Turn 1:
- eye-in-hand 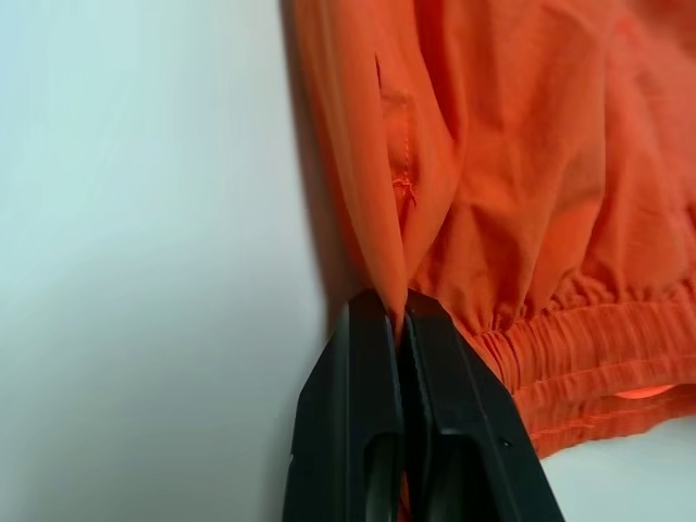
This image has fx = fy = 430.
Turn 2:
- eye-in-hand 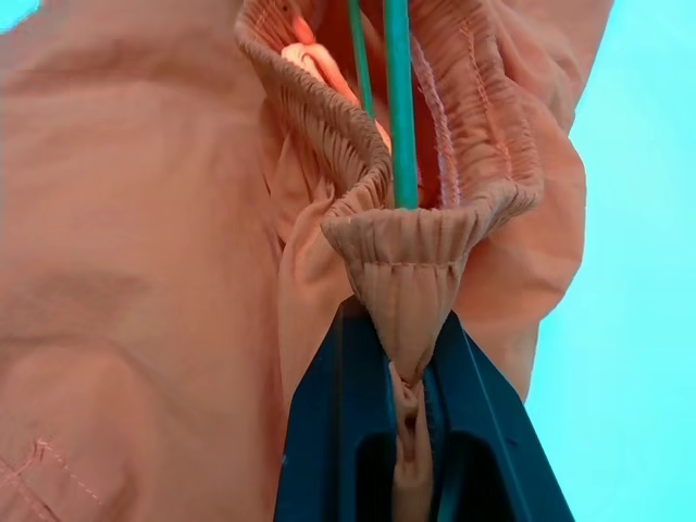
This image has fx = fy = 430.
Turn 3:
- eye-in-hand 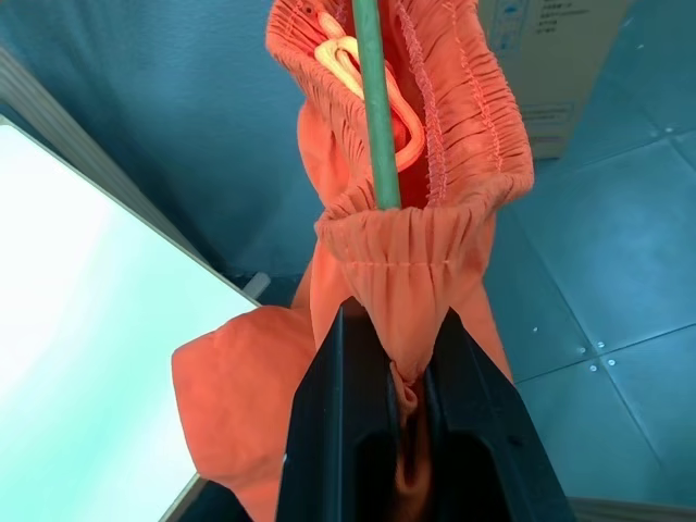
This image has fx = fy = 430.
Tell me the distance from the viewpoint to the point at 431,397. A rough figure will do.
roughly 7 cm
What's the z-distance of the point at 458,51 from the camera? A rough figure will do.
roughly 10 cm
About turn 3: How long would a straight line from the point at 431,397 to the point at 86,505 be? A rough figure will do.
roughly 28 cm
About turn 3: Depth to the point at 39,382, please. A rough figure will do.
roughly 30 cm
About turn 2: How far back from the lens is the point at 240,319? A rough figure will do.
roughly 12 cm
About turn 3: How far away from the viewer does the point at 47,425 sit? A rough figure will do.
roughly 29 cm
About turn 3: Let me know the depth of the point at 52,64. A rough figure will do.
roughly 55 cm
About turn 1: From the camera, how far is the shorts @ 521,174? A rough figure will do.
roughly 11 cm
